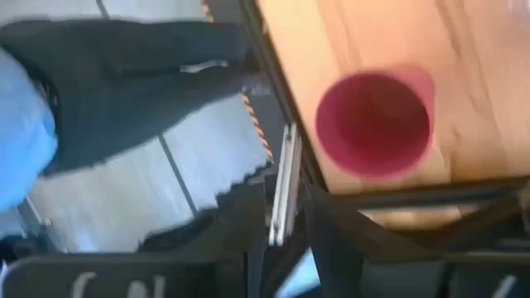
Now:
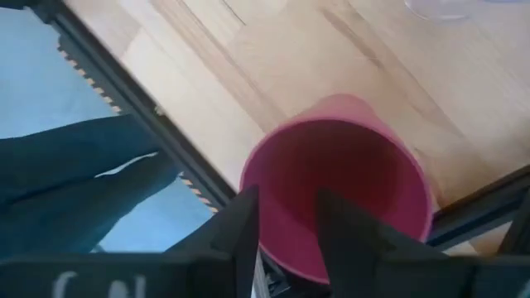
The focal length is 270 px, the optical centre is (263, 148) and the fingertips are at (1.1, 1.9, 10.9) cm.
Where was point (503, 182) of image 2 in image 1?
[509, 178]
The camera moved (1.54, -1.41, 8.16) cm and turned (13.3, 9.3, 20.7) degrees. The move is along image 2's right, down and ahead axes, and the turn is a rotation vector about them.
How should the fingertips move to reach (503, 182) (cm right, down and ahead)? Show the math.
Match in image 1: (509, 178)
Lens distortion: small
Corrected for the turn = (509, 178) rotated by (-13.3, -9.3, -20.7) degrees = (448, 161)
Parallax in x = 448 - 503 = -55 px
Pixels from centre = 448 - 263 = 185 px
Depth = (focal length × move right - pixels from centre × move ahead) / parallax = (270 × 1.54 - 185 × 8.16) / (-55) = (415.8 - 1509.6) / (-55) = -1093.8 / (-55) = 19.9 cm
Right of the camera ≈ 17.9 cm
Down from the camera ≈ 2.6 cm
Offset = (right, down, depth) - fingertips = (17.9, 2.6, 19.9) - (1.1, 1.9, 10.9) = (16.8, 0.7, 9.0) cm
Between the fingers? no
